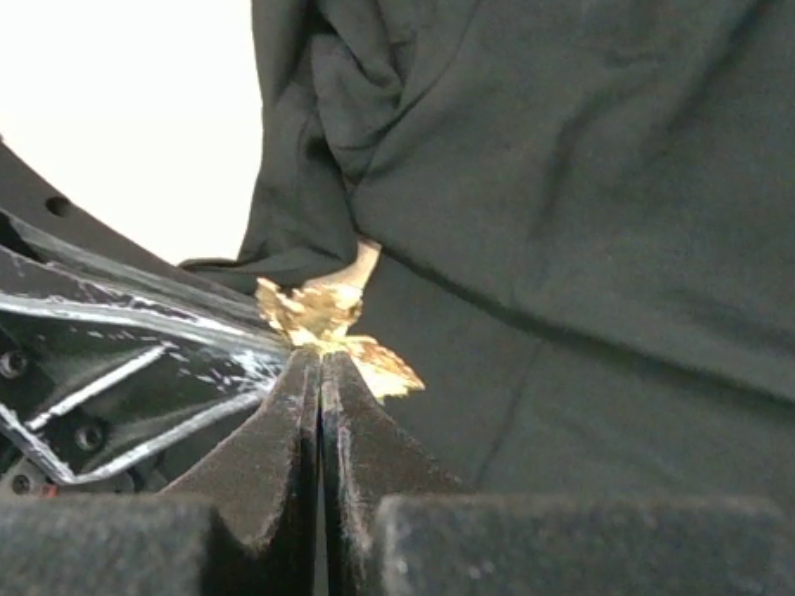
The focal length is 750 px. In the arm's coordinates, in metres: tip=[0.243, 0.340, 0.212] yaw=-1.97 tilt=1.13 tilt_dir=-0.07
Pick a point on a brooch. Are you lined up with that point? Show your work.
Brooch: pixel (329, 318)
Where the gripper would land if lowered straight down: (594, 377)
Error right in the image ≈ -0.011 m
Error up in the image ≈ 0.011 m
Image right, in the arm's axes = (cos(yaw), sin(yaw)) = (cos(-1.97), sin(-1.97)) = (-0.389, -0.921)
Image up, in the arm's axes = (-sin(yaw), cos(yaw)) = (0.921, -0.389)
Move = error right × image right + error up × image up = -0.011 × (-0.389, -0.921) + 0.011 × (0.921, -0.389) = (0.014, 0.006) m
New position = tip + move = (0.243, 0.340) + (0.014, 0.006) = (0.257, 0.346) m
Distance to move = √(0.014² + 0.006²) = 0.015 m
Lined up (within 0.02 m)? 0.015 < 0.02, so yes
